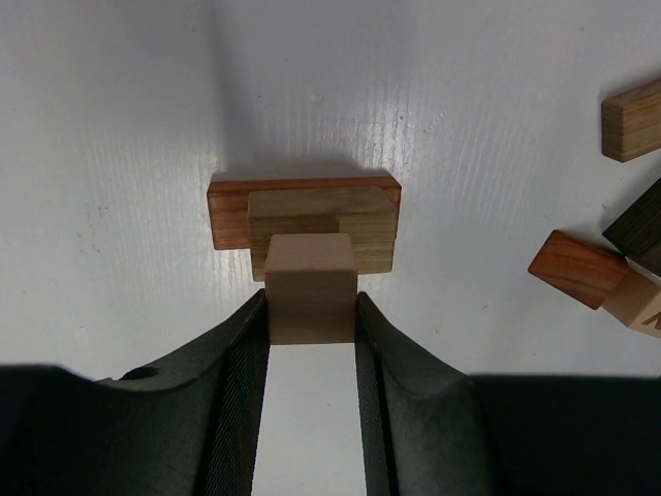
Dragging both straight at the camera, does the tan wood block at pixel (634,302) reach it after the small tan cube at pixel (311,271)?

yes

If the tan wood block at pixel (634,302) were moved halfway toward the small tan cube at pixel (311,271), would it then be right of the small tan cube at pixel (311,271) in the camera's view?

yes

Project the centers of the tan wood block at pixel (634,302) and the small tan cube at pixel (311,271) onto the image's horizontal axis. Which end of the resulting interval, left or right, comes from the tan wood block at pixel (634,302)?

right

